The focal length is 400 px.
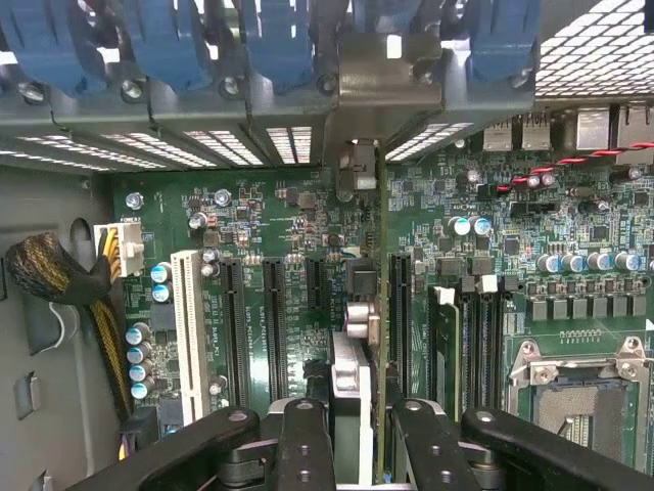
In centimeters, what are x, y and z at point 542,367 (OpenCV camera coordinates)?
(11.0, 6.0, 20.3)

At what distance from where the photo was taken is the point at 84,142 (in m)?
0.102

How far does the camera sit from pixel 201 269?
0.184 metres

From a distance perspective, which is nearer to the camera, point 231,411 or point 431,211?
point 231,411

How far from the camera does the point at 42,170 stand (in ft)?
0.488

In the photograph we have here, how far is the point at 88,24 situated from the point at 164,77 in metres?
0.015

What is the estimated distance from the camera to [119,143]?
111 mm

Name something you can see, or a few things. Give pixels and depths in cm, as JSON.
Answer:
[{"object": "gpu", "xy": [353, 389], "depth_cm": 12.2}, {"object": "motherboard", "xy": [297, 234], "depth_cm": 19.4}]

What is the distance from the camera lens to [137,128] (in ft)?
0.301

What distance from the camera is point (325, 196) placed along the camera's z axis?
0.634 feet

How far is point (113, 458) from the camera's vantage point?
19.0 cm

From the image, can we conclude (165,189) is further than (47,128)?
Yes

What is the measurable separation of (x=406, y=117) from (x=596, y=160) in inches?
5.16

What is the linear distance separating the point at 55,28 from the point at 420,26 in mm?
65

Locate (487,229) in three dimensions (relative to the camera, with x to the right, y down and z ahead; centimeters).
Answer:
(7.6, -1.0, 18.9)

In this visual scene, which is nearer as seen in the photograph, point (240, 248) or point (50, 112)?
point (50, 112)

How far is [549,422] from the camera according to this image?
0.208m

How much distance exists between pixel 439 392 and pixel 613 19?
0.162 m
